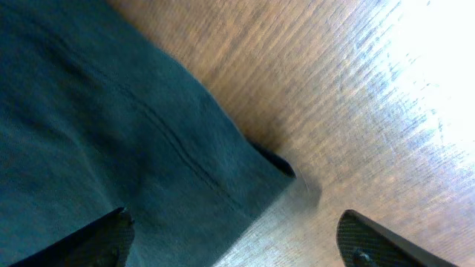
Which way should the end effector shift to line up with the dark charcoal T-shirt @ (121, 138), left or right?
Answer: left
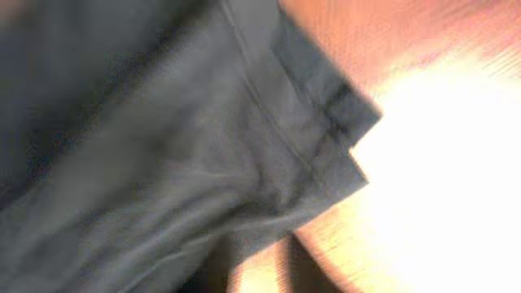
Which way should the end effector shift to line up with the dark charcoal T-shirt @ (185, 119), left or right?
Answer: left
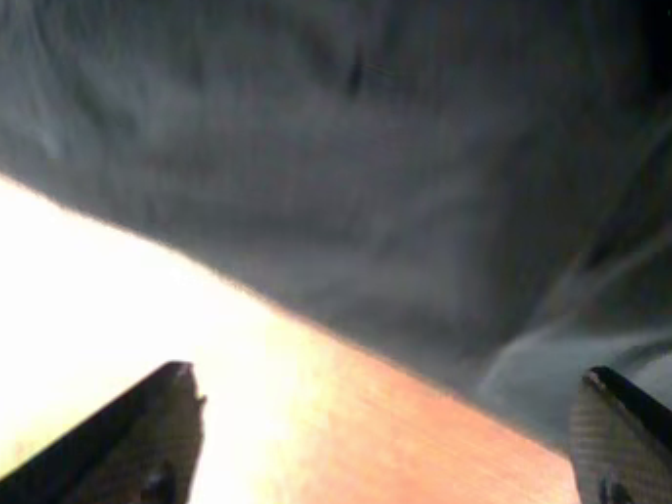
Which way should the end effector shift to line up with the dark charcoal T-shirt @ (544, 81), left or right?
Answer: right
